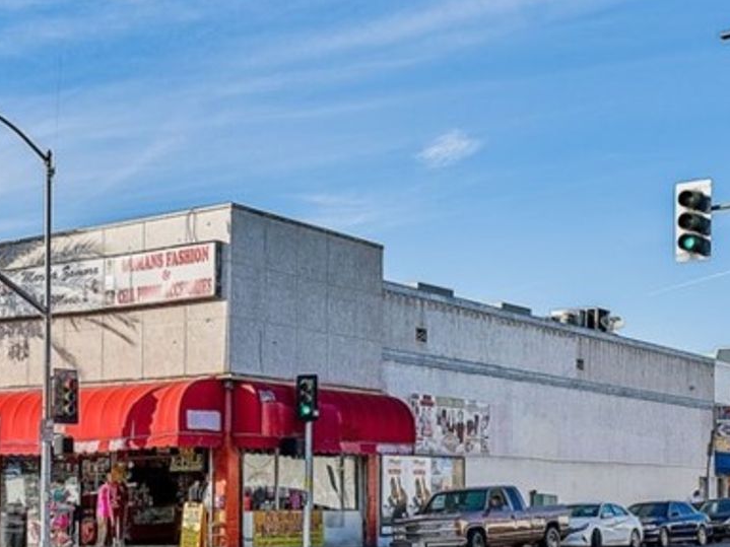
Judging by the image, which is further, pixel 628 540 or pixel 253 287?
pixel 628 540

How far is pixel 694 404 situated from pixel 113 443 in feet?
114

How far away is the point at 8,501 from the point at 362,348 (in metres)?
10.4

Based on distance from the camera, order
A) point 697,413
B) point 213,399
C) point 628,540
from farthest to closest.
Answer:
point 697,413 → point 628,540 → point 213,399

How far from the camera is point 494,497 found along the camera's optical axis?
114 feet

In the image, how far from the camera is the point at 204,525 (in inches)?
1238

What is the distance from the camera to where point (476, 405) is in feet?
143

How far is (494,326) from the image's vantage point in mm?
45169

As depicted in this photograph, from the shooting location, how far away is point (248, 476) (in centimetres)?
3306

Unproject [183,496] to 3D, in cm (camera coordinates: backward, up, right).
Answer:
(-3424, -562, -455)

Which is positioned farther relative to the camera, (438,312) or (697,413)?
(697,413)

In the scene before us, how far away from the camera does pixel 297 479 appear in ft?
115

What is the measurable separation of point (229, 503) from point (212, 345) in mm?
3738

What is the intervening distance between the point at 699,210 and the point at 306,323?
13.9m

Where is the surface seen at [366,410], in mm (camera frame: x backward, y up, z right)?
(-35621, -3527, 1)

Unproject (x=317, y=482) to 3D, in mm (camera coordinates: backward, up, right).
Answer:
(-35661, -5415, -1241)

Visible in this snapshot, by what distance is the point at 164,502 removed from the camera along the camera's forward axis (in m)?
34.7

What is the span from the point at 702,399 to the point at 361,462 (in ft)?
92.0

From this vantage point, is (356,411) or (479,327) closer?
(356,411)

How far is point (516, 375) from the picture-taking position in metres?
46.1

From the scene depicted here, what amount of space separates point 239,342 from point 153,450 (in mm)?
3684

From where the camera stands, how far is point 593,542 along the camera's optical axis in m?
39.6

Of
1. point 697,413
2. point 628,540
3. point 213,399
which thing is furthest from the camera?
point 697,413
